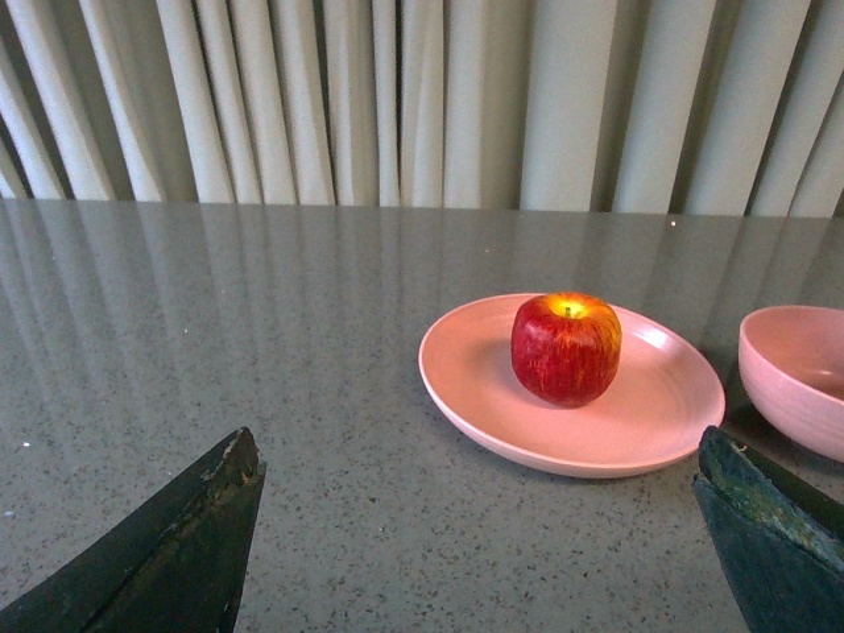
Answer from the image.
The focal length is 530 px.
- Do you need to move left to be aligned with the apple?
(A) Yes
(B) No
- (B)
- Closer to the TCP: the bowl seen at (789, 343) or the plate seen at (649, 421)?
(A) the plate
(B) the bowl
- (A)
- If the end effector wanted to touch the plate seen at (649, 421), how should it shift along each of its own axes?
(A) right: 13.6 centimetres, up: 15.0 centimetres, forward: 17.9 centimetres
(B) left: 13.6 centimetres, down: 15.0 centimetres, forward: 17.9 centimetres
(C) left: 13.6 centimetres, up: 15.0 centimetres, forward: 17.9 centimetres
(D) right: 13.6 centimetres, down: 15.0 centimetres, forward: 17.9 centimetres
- (D)
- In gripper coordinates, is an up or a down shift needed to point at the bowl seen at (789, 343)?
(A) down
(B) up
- (A)
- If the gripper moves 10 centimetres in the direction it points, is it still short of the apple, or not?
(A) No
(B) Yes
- (B)
